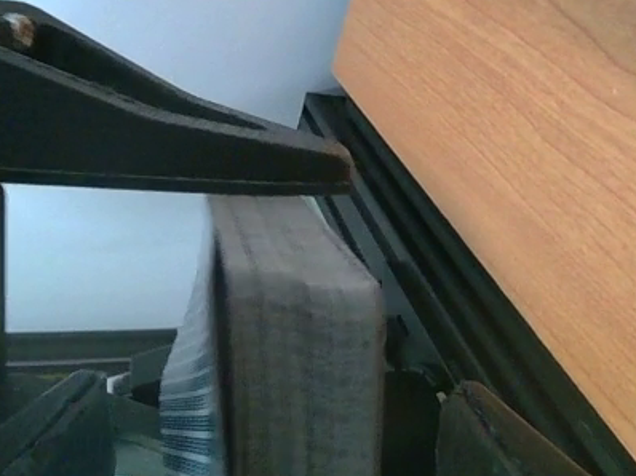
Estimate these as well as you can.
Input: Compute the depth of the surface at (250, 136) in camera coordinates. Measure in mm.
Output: 92 millimetres
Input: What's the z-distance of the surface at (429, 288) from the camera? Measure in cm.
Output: 34.3 centimetres
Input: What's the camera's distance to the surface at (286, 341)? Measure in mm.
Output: 63 millimetres
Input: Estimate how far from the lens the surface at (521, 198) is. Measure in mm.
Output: 270 millimetres
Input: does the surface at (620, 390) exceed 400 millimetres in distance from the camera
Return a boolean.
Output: false
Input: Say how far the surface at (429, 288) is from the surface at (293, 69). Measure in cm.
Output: 24.5 centimetres
